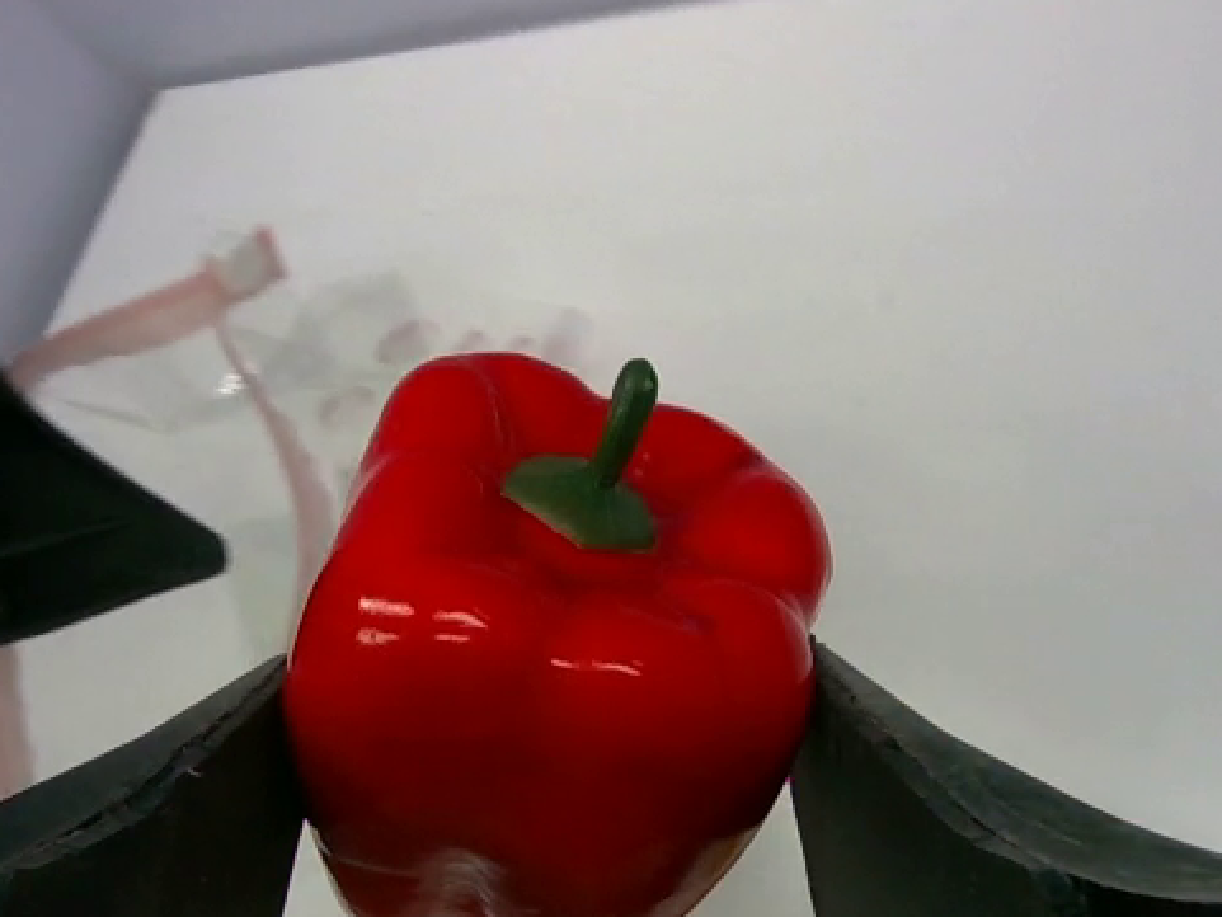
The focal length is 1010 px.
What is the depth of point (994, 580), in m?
0.379
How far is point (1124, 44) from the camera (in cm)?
43.5
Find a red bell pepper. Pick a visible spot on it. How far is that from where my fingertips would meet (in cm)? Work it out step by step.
Where the fingertips would meet: at (551, 670), depth: about 14.9 cm
Red bell pepper: at (550, 666), depth: about 11.1 cm
Ahead = object depth - fingertip depth = 11.1 - 14.9 = -3.8 cm
Right of the fingertips: about 0.1 cm
Down from the fingertips: about -0.5 cm
Distance = sqrt(ahead^2 + right^2 + down^2) = sqrt((-3.8)^2 + 0.1^2 + (-0.5)^2) = 3.8 cm
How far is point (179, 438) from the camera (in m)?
0.638
